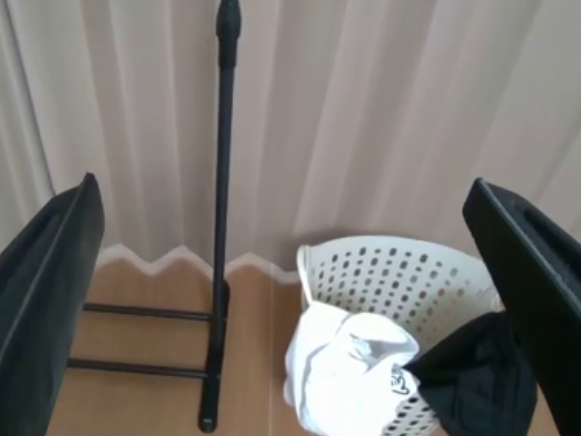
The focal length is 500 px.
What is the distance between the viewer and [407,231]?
1316 mm

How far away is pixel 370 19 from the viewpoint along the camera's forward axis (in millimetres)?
936

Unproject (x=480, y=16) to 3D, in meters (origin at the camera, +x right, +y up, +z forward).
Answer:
(0.343, 0.366, 0.932)

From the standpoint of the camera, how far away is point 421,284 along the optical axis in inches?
46.58

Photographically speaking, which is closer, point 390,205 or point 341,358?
point 341,358

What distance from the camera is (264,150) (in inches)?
46.29

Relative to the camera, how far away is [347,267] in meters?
1.150

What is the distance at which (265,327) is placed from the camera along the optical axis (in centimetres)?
128.3

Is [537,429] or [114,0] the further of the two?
[537,429]

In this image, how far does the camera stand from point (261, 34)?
0.966 metres

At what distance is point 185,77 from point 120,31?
0.160 metres

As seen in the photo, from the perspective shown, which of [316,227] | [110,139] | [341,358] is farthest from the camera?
[316,227]

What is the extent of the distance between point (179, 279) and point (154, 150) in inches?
15.77

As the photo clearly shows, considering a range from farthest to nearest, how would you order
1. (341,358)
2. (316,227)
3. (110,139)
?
(316,227) → (110,139) → (341,358)

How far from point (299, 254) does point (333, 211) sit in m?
0.320

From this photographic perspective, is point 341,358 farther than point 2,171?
No

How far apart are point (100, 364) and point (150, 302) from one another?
21.4 centimetres

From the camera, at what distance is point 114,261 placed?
1.369 metres

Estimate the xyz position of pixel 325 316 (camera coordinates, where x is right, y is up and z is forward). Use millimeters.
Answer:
(63, -176, 894)

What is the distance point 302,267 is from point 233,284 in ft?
1.463

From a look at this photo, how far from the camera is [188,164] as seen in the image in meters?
1.176

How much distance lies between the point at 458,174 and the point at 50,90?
0.917 m

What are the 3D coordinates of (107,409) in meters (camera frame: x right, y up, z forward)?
(-0.402, -0.421, 1.062)
